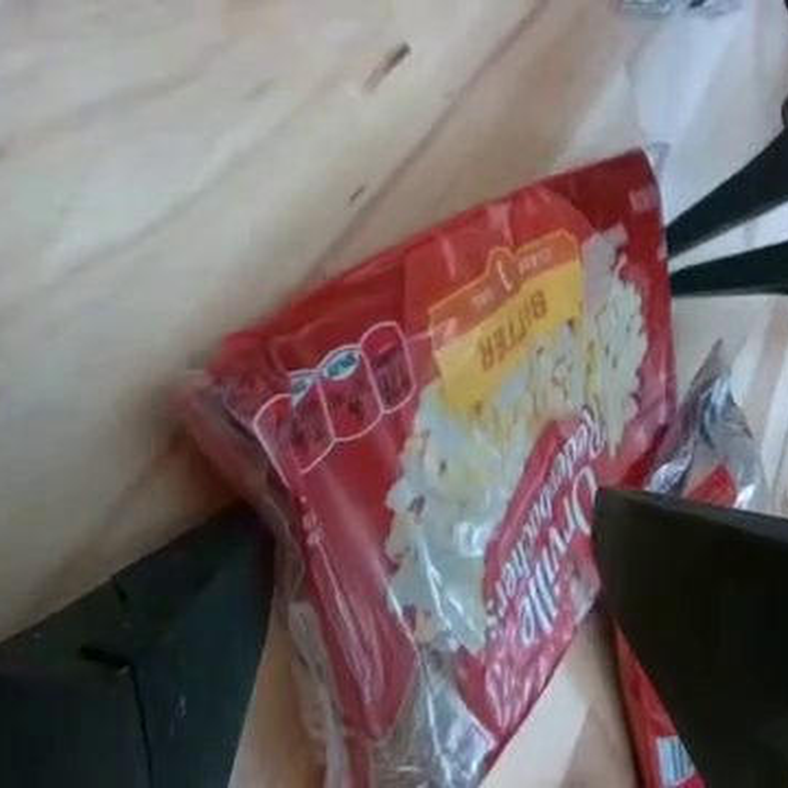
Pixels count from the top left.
What move in the gripper's own frame would carry the fingertips to the popcorn bag at (421,412)? Measure in m. left: 0.001m, up: 0.013m, forward: 0.014m
